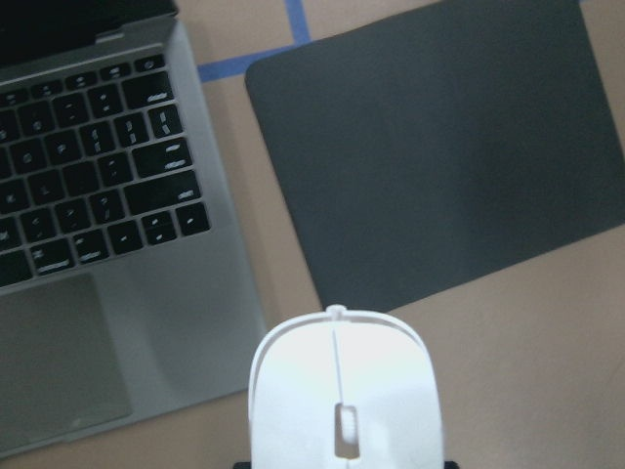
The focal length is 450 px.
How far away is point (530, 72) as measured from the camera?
270mm

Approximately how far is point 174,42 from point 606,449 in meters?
0.362

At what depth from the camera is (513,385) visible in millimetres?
281

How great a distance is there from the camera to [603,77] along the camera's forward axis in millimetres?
274

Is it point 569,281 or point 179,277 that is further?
point 569,281

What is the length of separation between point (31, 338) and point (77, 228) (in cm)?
6.8

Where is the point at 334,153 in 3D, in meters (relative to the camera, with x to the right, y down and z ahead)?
(0.013, -0.048, 0.264)

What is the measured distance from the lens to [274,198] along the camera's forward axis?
0.264 meters

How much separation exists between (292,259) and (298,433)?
0.129m

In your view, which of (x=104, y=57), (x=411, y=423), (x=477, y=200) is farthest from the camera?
(x=477, y=200)

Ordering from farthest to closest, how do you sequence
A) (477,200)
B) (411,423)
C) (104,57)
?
1. (477,200)
2. (104,57)
3. (411,423)

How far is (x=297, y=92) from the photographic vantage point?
26.1cm

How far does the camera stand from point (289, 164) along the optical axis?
10.36 inches

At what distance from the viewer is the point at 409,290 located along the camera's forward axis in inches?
10.73

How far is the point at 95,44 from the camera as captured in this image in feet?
0.799

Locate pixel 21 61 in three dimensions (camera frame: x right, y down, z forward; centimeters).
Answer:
(-15.4, -9.3, 23.8)

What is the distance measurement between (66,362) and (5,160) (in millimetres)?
116

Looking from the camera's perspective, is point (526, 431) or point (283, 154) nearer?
point (283, 154)

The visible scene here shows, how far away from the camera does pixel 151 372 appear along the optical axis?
0.846ft

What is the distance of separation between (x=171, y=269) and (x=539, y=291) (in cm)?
22.1

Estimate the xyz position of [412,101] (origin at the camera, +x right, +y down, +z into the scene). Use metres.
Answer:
(0.059, -0.079, 0.266)

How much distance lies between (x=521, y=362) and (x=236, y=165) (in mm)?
211

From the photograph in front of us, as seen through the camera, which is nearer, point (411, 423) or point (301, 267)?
point (411, 423)
